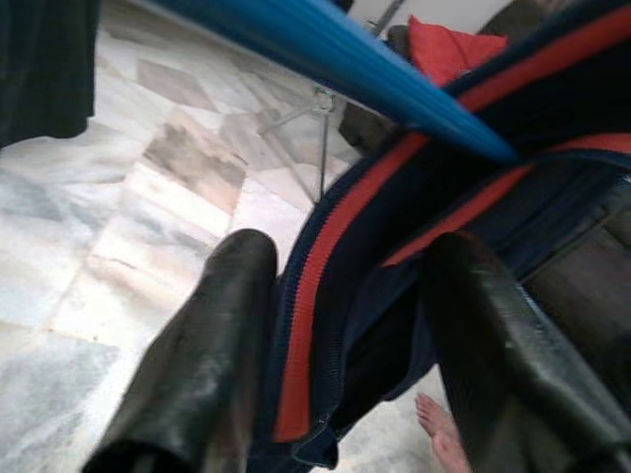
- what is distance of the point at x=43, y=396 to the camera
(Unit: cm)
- 64.5 centimetres
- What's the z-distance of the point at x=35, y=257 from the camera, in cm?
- 78.0 centimetres
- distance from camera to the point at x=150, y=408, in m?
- 0.062 metres
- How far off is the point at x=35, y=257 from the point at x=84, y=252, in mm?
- 87 millimetres
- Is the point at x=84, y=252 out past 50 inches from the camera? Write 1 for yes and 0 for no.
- 0
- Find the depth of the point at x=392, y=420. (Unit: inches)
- 37.4 inches
